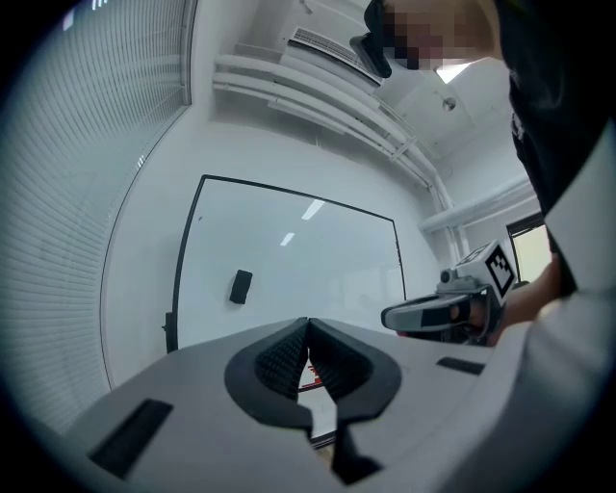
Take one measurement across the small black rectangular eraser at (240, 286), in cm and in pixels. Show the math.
Real size ~ 12.3 cm
Opposite edges: (235, 304), (245, 270)
Apparent size = sqrt((245 - 235)**2 + (304 - 270)**2) = 35 px
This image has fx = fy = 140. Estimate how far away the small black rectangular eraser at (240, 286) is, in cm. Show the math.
Distance from the camera = focal length * real size / apparent size = 140 * 12.3 / 35 = 49.2 cm
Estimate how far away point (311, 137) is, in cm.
139.9
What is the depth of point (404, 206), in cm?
177.4
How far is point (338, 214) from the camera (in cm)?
79.7
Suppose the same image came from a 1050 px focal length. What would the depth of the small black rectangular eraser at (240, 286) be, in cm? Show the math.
Distance from the camera = focal length * real size / apparent size = 1050 * 12.3 / 35 = 369.0 cm
